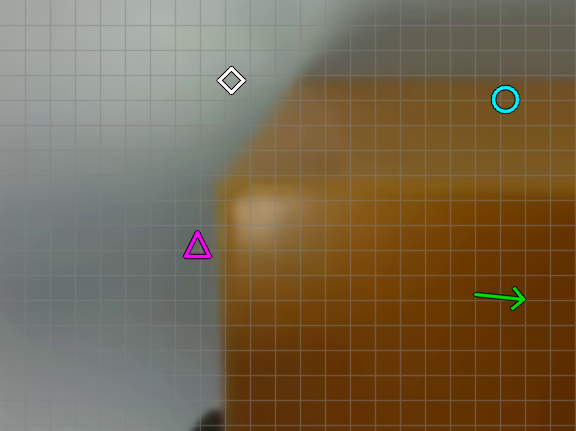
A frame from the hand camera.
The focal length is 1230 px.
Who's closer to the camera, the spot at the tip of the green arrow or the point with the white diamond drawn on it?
The closer one is the spot at the tip of the green arrow.

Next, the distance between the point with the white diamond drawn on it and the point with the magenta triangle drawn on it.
~2.0 centimeters

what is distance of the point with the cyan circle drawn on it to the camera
12.8 centimeters, roughly.

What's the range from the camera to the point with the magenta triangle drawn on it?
Around 14.7 centimeters.

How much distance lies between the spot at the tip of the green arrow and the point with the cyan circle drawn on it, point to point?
Approximately 3.7 centimeters.

